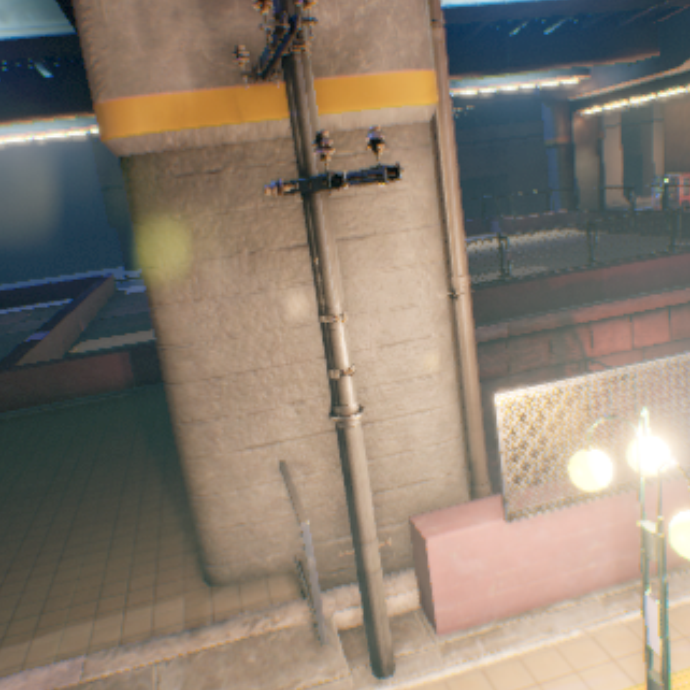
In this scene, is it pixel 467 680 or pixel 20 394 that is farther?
pixel 20 394

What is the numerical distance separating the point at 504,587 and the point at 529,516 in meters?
0.71

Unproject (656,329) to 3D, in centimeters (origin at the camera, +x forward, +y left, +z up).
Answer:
(1837, -852, 42)

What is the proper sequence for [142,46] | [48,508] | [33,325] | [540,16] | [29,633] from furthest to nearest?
[33,325], [540,16], [48,508], [29,633], [142,46]

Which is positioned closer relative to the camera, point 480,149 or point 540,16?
point 540,16

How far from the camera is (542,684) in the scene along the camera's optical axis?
553cm

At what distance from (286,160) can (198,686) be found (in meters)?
4.78

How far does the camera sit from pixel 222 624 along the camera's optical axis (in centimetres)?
659

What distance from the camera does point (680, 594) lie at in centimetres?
633

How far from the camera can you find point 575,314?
17556mm

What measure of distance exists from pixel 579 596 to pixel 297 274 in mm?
4119

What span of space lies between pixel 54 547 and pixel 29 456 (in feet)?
13.4

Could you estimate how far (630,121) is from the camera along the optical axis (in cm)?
5536

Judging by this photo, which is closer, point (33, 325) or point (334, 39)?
point (334, 39)

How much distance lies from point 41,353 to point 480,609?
50.1 feet

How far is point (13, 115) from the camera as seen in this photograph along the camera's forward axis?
24540 mm

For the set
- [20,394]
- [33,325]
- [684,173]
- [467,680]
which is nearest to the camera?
[467,680]

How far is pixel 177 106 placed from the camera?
6.26 m

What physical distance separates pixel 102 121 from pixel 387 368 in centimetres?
362

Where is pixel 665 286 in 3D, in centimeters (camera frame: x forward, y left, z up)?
(1839, -878, 159)

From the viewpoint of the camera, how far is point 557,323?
17485mm

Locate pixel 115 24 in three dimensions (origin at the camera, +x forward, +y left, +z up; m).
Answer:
(6.05, 1.99, 2.79)

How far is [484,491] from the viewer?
27.1ft
